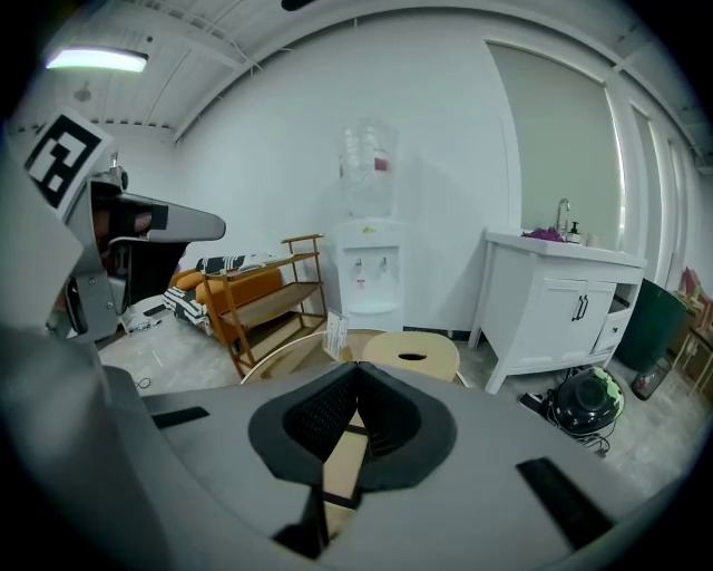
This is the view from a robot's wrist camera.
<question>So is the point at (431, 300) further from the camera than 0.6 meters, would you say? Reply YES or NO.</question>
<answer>YES</answer>
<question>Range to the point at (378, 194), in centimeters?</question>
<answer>Around 68.9 centimeters.</answer>
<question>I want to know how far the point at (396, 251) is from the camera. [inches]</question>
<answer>The point at (396, 251) sits about 27.3 inches away.</answer>
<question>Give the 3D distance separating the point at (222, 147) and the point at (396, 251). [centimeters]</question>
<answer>Looks like 217.7 centimeters.</answer>
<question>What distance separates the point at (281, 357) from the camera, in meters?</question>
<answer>That's 0.502 meters.</answer>
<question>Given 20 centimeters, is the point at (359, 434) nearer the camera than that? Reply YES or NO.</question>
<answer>NO</answer>
